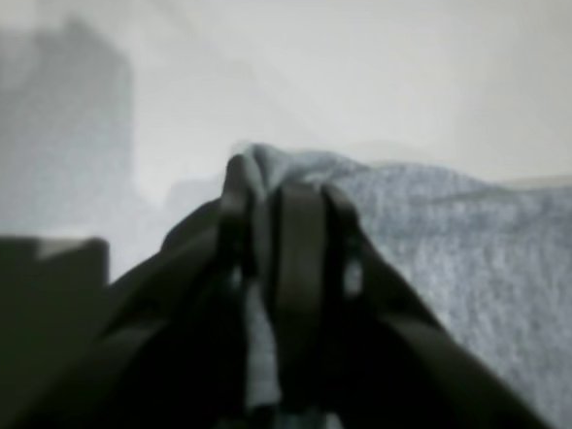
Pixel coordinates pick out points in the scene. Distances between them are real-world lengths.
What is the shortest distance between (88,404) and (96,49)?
9.0 cm

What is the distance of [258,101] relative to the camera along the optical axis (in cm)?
13.1

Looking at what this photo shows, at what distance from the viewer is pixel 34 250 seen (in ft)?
0.387

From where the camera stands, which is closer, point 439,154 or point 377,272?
point 377,272

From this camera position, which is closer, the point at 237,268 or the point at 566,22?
the point at 237,268

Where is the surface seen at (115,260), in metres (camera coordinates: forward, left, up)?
(0.121, 0.040, -0.011)

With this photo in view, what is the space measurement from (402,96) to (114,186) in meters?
0.076

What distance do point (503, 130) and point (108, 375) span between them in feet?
0.397

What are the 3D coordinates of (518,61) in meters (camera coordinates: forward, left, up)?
(0.150, -0.063, 0.041)

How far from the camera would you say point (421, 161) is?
13.9cm

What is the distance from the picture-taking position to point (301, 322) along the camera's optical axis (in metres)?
0.097

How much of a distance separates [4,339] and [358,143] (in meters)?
0.095

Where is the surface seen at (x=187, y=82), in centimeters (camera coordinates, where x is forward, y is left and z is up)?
(12.8, 2.3, 3.1)

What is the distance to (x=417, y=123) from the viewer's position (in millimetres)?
140

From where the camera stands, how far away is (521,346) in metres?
0.134

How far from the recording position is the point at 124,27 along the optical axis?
127 mm

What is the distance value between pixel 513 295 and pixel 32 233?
11.8 centimetres

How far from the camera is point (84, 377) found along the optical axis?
68mm

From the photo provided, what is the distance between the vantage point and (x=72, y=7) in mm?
126

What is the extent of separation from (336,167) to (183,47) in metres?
0.047
